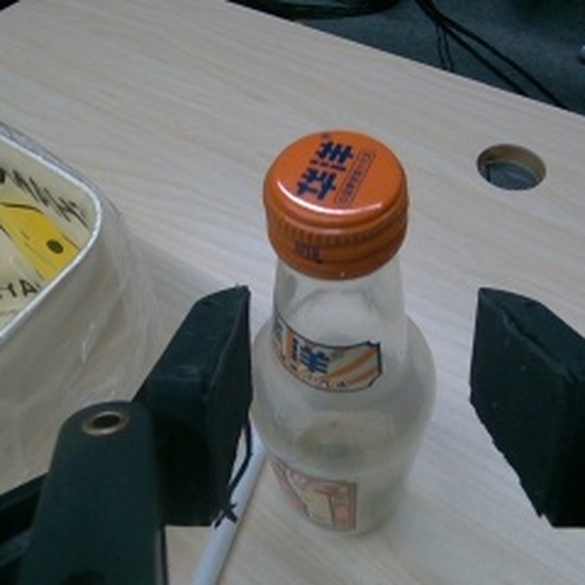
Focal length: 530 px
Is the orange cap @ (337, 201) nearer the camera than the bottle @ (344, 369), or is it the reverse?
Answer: The orange cap
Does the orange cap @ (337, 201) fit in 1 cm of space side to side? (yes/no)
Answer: No
